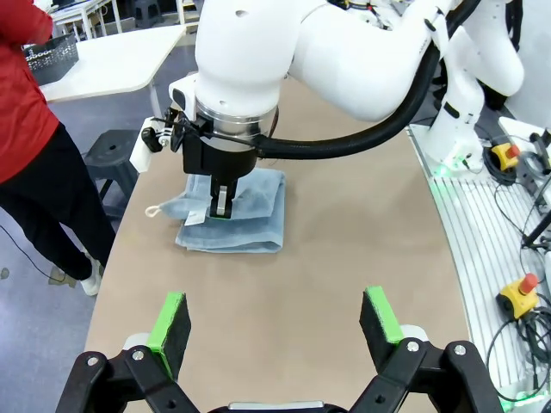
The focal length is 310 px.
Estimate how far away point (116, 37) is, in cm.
117.0
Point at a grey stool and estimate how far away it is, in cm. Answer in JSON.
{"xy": [148, 12], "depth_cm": 324.4}
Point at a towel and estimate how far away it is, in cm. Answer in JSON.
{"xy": [253, 230], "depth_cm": 51.3}
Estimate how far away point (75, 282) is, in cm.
136.0
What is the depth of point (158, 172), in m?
0.606
